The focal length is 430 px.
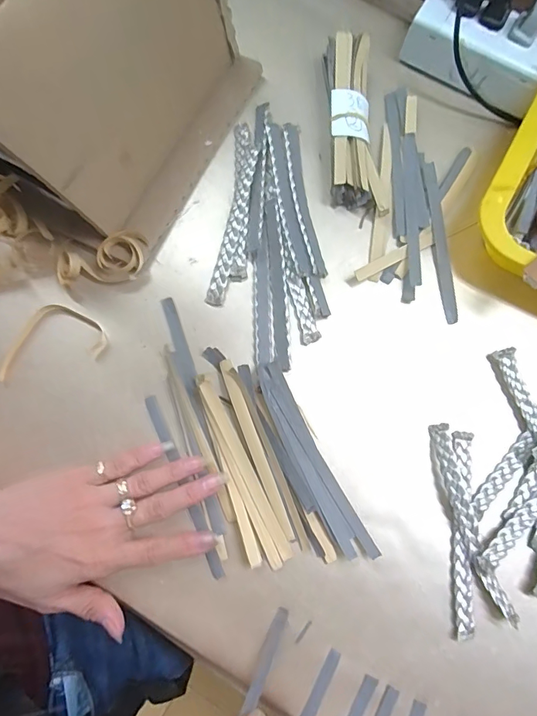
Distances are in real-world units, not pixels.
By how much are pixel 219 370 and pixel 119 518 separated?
121mm

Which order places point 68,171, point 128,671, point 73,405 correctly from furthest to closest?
point 128,671 → point 73,405 → point 68,171

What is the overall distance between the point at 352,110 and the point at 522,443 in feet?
0.935

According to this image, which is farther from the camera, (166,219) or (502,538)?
(166,219)

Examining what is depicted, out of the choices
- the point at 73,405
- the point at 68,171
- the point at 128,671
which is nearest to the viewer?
the point at 68,171

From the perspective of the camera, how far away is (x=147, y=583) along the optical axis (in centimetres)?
29.4

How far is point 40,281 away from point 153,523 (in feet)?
0.671

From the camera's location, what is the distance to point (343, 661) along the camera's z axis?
286 millimetres

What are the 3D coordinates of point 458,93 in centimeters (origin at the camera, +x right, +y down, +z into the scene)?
(16.2, -22.6, 37.0)

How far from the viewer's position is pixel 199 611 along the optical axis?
292 millimetres

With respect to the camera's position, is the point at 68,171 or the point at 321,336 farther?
the point at 321,336

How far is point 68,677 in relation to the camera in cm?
32.6

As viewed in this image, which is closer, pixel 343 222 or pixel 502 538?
pixel 502 538

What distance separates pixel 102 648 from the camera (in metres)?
0.363

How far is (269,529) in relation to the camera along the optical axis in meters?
0.301

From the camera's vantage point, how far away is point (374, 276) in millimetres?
338

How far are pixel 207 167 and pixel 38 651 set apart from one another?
15.55 inches

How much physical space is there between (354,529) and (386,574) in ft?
0.119

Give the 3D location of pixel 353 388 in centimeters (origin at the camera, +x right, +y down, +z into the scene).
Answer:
(6.6, 2.3, 33.6)

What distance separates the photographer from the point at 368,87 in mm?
369

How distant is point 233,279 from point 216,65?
0.570ft

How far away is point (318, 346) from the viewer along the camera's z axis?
13.05 inches

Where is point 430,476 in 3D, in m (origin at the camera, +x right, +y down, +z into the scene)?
(0.118, 0.087, 0.317)
